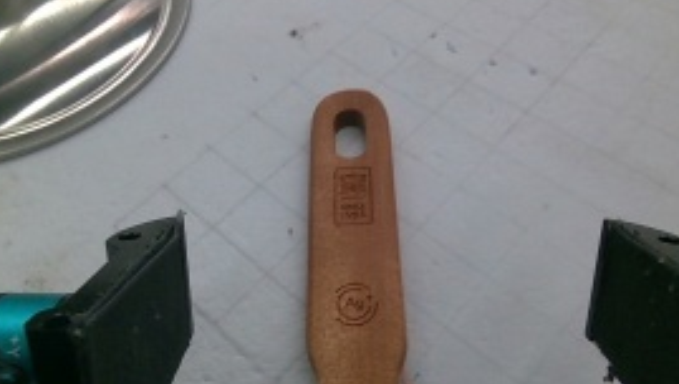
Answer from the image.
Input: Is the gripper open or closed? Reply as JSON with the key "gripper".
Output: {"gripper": "open"}
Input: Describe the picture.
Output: A brown wooden handle with a hole and engraved marks lies on a pale surface between two black gripper jaws, with a shiny metal object at the upper left and a teal item at the left edge.
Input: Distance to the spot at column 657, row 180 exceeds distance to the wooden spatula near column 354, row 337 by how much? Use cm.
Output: 3.4
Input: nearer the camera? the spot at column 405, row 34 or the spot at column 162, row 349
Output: spot at column 162, row 349
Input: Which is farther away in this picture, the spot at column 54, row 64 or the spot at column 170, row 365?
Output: spot at column 54, row 64
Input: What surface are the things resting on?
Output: A white surface with faint grid lines
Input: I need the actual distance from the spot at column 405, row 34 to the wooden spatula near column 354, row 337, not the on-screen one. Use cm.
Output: 12.4
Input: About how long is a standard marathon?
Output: About 42 kilometres
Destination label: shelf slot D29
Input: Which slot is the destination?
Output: D29
